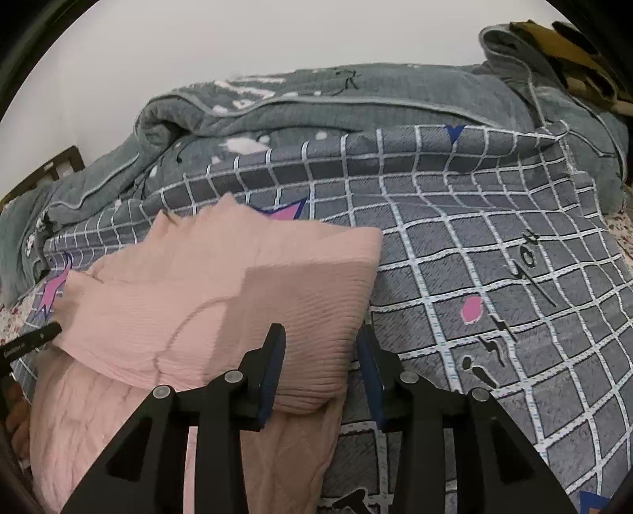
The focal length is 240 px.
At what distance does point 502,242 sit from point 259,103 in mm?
344

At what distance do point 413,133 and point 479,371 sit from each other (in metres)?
0.234

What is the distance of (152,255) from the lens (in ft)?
0.783

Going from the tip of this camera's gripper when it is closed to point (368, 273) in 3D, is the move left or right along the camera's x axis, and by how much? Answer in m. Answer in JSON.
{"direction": "right", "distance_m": 0.028}

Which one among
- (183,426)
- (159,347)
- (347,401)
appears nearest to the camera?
(183,426)

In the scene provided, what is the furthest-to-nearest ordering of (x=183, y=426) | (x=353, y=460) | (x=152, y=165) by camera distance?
(x=152, y=165) > (x=353, y=460) > (x=183, y=426)

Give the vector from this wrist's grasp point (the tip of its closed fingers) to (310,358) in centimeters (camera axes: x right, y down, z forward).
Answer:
(-0.7, 0.9, -1.0)

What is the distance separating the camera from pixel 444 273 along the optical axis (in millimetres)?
163

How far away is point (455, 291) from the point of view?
0.492 feet

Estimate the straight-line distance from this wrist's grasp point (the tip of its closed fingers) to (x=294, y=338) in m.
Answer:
0.016

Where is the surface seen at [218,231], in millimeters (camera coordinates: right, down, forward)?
(-106, -40, 235)

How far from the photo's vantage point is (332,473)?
0.082 m

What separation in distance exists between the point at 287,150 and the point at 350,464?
0.934ft

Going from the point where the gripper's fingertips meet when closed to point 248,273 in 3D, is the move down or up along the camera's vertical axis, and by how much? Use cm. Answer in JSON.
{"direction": "up", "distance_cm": 3.4}

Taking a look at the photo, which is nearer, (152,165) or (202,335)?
(202,335)

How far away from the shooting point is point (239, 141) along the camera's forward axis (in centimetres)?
28.3

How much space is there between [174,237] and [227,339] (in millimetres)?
183

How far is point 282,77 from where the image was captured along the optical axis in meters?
0.342

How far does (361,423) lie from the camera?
0.099 meters

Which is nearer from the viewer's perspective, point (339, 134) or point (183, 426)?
point (183, 426)

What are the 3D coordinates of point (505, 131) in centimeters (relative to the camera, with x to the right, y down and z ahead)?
(22.0, -16.5, 19.4)

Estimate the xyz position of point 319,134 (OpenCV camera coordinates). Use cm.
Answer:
(-0.2, -16.7, 26.9)

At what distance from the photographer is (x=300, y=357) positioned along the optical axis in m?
0.121

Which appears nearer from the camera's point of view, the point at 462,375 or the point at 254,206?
the point at 462,375

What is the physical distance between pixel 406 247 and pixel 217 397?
0.172 m

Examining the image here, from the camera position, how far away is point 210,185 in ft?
0.933

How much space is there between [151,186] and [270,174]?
0.200 metres
